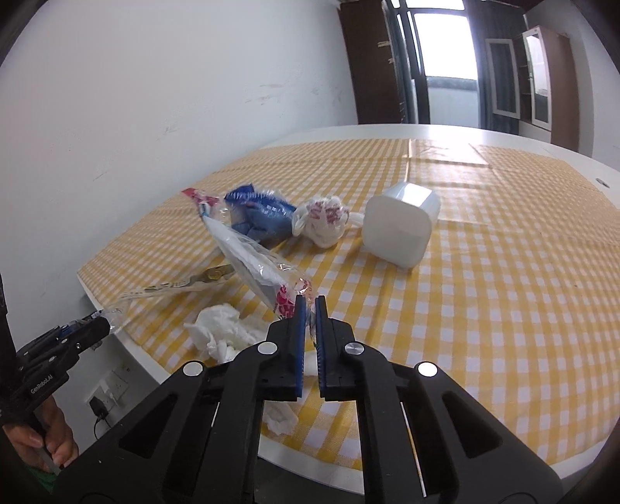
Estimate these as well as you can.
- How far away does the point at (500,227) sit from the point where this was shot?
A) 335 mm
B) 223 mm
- B
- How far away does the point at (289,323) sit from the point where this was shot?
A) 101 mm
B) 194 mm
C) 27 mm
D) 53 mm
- A
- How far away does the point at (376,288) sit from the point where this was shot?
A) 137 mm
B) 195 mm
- B
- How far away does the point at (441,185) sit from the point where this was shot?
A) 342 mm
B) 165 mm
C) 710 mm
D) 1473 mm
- A
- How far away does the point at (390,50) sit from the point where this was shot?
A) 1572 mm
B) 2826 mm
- A
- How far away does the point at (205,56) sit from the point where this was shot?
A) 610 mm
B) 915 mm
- A
